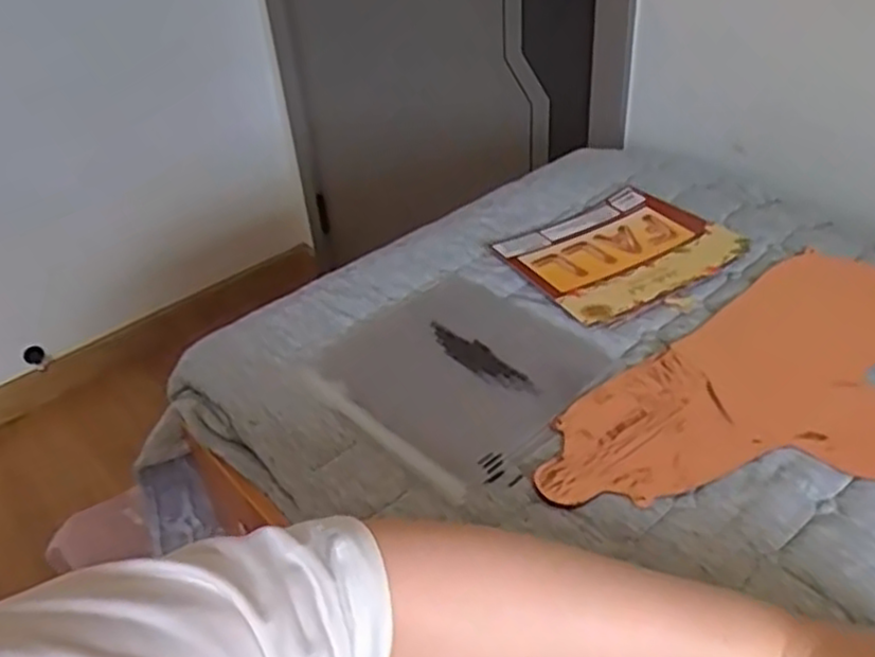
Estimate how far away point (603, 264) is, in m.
0.760
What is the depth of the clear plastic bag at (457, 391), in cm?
64.1
